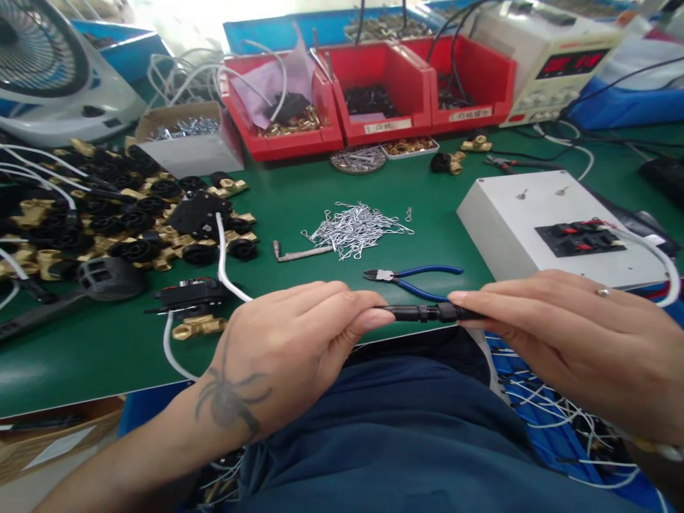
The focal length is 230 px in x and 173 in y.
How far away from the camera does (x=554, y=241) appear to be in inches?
8.23

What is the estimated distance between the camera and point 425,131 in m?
0.41

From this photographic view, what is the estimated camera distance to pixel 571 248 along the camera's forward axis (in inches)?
7.81

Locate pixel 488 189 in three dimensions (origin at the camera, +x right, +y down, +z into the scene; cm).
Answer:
(17.7, -10.7, 26.2)

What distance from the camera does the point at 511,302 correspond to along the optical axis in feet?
0.31

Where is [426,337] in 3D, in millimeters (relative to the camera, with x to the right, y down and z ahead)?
(131, 168, 330)

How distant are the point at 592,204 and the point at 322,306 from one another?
33.4cm

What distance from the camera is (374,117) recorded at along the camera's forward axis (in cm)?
48.1

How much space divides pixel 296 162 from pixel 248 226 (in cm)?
23.2

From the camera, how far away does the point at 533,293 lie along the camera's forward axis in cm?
9.5

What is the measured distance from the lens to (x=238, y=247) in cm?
30.4

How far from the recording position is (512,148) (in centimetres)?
43.1

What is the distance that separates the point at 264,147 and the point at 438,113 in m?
0.31

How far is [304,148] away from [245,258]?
0.27m

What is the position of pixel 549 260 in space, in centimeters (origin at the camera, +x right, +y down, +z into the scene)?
(20.1, 0.5, 20.1)

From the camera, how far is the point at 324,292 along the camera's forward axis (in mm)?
122
